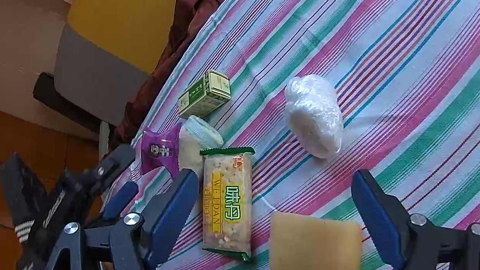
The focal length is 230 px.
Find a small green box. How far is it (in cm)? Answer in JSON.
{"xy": [210, 90], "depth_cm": 24.8}
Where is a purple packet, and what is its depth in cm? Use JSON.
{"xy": [158, 147], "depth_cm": 21.2}
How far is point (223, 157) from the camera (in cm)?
21.6
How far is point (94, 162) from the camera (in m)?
1.160
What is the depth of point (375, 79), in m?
0.165
